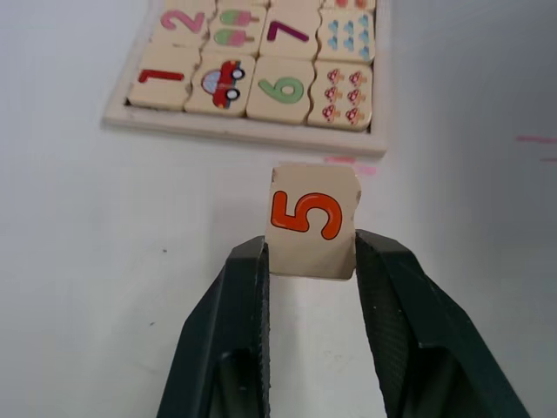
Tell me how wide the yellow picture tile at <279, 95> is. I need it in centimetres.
2.6 cm
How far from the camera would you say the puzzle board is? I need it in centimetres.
16.1 cm
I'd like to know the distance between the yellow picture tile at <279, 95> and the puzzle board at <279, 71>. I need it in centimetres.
1.4 cm
